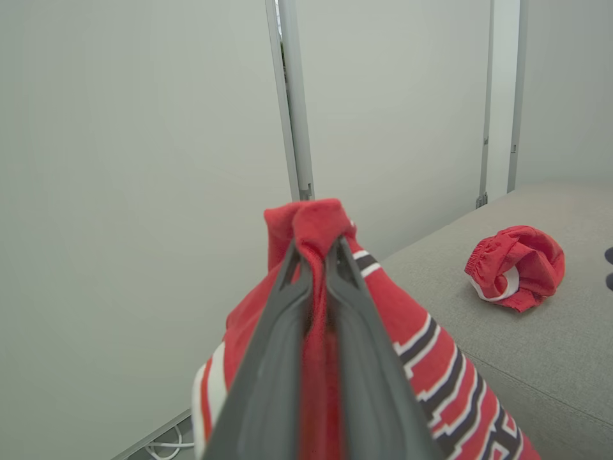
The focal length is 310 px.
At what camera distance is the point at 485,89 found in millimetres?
1295

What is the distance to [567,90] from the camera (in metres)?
1.02

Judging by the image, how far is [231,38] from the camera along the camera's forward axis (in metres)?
0.62

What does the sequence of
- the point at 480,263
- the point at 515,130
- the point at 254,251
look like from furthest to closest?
the point at 515,130, the point at 254,251, the point at 480,263

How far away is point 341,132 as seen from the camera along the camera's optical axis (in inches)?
33.90

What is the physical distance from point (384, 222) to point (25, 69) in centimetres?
94.7

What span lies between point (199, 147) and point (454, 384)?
0.63 m

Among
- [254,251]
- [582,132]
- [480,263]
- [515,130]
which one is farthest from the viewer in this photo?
[515,130]

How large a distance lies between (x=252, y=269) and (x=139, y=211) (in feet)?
0.94

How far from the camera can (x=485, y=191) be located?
1.46 m

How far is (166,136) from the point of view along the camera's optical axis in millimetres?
593

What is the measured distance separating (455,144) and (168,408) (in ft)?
4.28

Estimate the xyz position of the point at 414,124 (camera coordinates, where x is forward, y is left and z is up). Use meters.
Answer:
(1.047, -0.376, 0.364)

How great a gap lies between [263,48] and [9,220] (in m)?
0.55

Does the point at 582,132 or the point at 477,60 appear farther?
the point at 477,60

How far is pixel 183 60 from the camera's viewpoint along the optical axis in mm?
581

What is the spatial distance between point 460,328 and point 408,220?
2.429 ft

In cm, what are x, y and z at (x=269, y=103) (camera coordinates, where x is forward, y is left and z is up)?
(70.9, 8.3, 29.0)

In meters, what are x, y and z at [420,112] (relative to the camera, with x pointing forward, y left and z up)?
(1.054, -0.400, 0.413)

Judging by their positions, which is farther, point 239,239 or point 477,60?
point 477,60

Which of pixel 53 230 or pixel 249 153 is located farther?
pixel 249 153

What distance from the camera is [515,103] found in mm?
1179

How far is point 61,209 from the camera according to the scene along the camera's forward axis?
52.1cm
